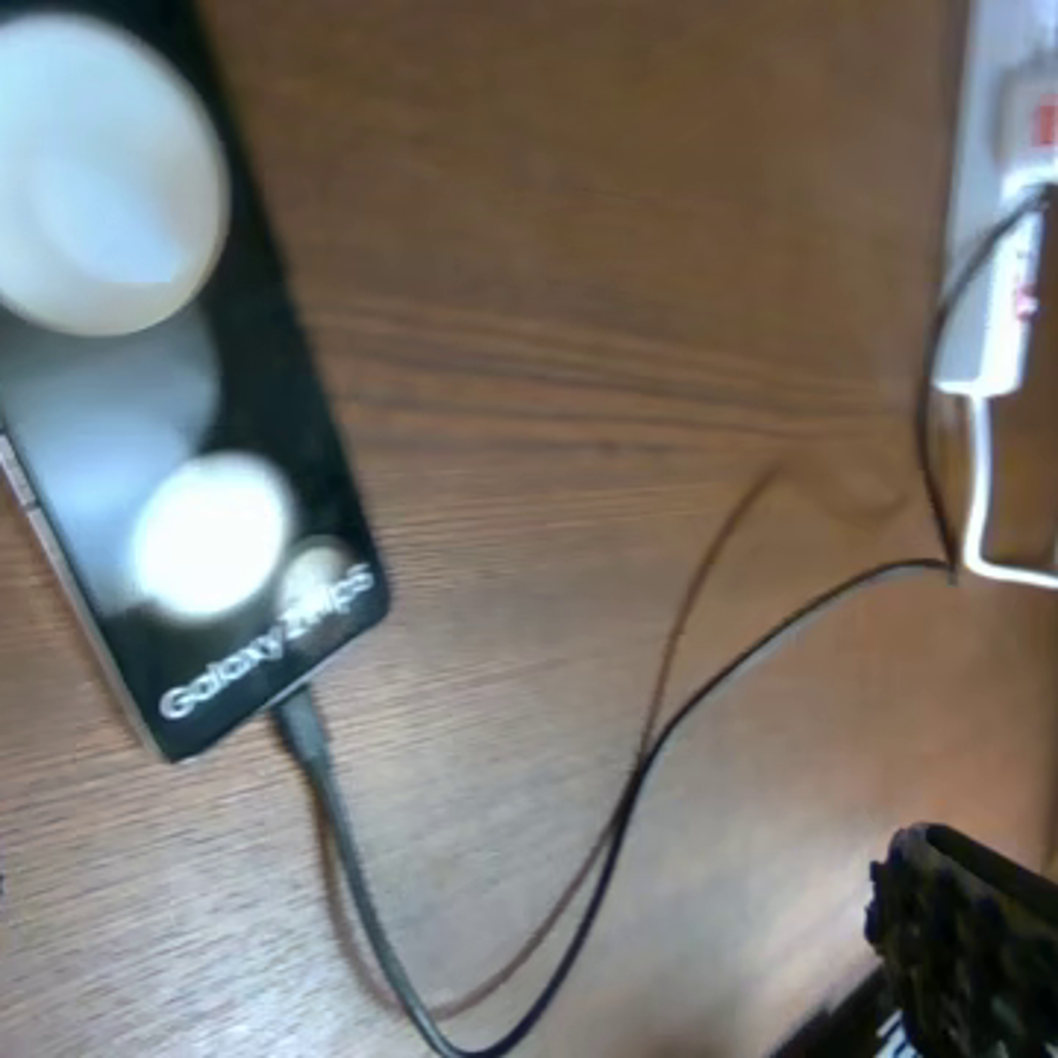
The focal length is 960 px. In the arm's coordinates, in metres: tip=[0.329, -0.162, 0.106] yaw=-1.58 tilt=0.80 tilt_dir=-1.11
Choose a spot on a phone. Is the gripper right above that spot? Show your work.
Phone: at (30, 116)
Spot straight below the gripper: (15, 638)
Error right in the image ≈ 0.003 m
Error up in the image ≈ 0.096 m
Image right, in the arm's axes = (cos(yaw), sin(yaw)) = (cos(-1.58), sin(-1.58)) = (-0.009, -1.000)
Image up, in the arm's axes = (-sin(yaw), cos(yaw)) = (1.000, -0.009)
Move = error right × image right + error up × image up = 0.003 × (-0.009, -1.000) + 0.096 × (1.000, -0.009) = (0.096, -0.004) m
Goal = tip + move = (0.329, -0.162) + (0.096, -0.004) = (0.425, -0.166) m
Length of the move = √(0.096² + (-0.004)²) = 0.096 m
Lined up (within 0.02 m)? 0.096 ≥ 0.02, so no
